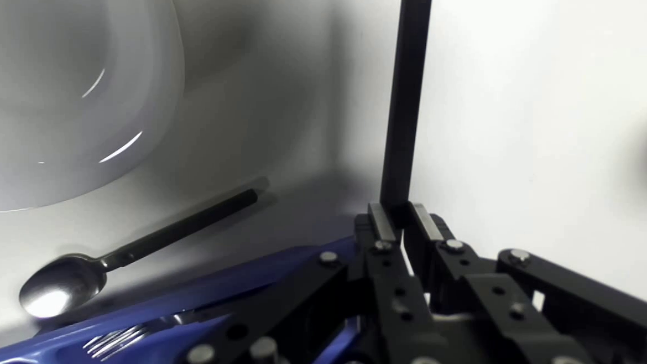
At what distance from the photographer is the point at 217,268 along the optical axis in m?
0.29

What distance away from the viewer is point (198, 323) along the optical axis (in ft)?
0.98

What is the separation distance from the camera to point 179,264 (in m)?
0.29

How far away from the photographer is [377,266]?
0.11 m

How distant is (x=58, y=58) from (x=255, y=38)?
0.12 meters

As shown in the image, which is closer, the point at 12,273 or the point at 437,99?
the point at 437,99

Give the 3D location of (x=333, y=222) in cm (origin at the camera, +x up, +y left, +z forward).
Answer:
(-2.9, -0.8, 27.6)

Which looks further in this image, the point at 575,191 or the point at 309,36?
the point at 575,191

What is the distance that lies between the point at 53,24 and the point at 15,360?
22.0cm

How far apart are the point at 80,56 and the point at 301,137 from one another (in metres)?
0.14

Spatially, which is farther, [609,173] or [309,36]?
[609,173]

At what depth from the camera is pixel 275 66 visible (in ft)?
0.75

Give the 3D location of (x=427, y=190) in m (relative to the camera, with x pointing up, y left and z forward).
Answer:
(-0.006, -0.073, 0.267)

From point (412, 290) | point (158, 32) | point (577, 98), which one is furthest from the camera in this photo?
point (577, 98)

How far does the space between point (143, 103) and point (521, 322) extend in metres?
0.23

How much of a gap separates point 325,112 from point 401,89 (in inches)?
3.79

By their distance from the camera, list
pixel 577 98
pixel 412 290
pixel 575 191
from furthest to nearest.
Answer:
pixel 575 191, pixel 577 98, pixel 412 290

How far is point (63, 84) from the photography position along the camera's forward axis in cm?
22.8

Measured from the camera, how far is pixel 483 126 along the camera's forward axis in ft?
0.81

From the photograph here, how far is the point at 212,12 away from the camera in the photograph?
8.46 inches

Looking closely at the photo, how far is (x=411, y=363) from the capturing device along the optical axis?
0.233ft

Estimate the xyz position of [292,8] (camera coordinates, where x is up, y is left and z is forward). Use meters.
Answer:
(0.098, 0.018, 0.215)

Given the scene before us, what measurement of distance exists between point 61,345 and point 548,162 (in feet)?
1.16
